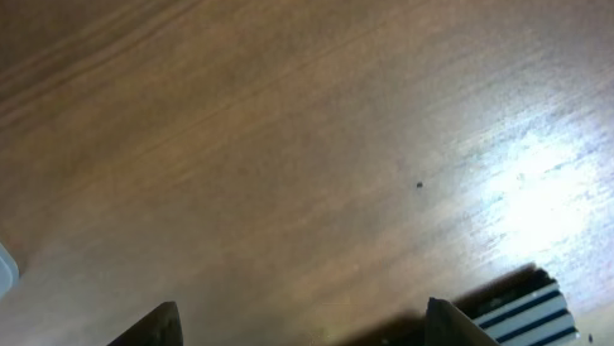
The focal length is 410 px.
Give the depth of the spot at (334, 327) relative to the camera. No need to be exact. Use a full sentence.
The z-distance from the camera to the spot at (334, 327) is 0.36 m.
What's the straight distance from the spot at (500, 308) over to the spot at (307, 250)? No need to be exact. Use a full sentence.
In the real scene, the spot at (500, 308) and the spot at (307, 250) are separated by 0.17 m, point to point.
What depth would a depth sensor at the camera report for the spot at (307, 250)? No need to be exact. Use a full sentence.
The distance between the lens and the spot at (307, 250) is 0.35 m.
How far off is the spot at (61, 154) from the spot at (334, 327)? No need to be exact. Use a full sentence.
The vector from the spot at (334, 327) to the spot at (61, 154) has a length of 0.27 m.
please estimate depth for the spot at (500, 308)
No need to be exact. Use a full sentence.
From the lens, the spot at (500, 308) is about 0.35 m away.
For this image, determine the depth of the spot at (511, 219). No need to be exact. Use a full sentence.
In this image, the depth of the spot at (511, 219) is roughly 0.34 m.
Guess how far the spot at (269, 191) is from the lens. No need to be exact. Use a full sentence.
In camera coordinates, the spot at (269, 191) has a depth of 0.33 m.
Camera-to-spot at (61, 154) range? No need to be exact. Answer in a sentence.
The distance between the camera and the spot at (61, 154) comes out to 0.32 m.
